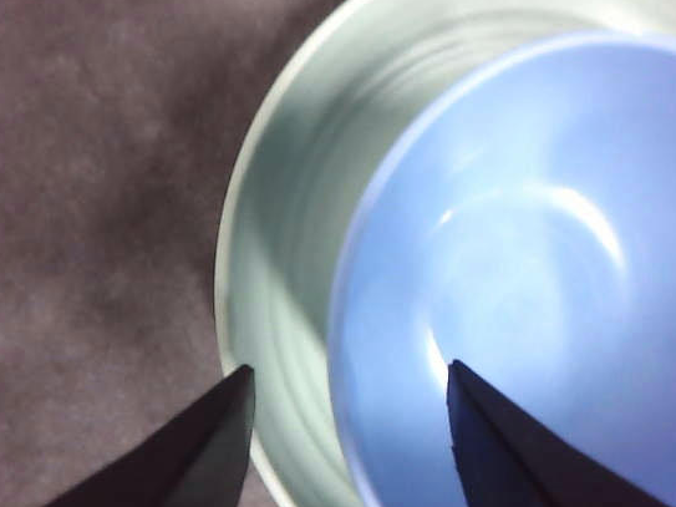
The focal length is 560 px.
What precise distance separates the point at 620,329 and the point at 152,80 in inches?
6.36

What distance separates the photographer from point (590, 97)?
5.64 inches

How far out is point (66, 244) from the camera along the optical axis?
0.16 metres

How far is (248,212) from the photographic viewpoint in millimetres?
149

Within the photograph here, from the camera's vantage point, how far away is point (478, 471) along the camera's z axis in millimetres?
99

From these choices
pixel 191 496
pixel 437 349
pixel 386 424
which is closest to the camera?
pixel 191 496

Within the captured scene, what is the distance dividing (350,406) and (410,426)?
3.8 cm

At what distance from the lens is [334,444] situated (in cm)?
16.1

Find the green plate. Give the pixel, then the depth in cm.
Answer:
(286, 254), 15.9 cm

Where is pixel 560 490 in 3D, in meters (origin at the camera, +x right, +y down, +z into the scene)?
(0.029, 0.031, 0.074)

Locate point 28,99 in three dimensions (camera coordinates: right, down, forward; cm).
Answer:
(-8.5, -4.3, 15.8)

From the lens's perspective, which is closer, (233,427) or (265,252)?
(233,427)

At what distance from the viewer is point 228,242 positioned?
0.14 m

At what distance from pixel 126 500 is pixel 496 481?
0.181ft

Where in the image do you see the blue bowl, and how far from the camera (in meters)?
(544, 280), 0.180 meters

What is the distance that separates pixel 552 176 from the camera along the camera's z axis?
0.17 metres

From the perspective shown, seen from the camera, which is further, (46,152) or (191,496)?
(46,152)

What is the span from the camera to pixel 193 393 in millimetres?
166

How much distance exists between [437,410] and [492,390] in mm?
61
